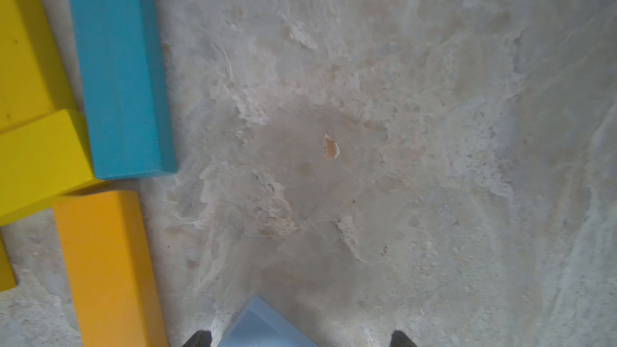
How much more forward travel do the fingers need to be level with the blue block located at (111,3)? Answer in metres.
0.064 m

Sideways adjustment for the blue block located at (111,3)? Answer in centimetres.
8.0 cm left

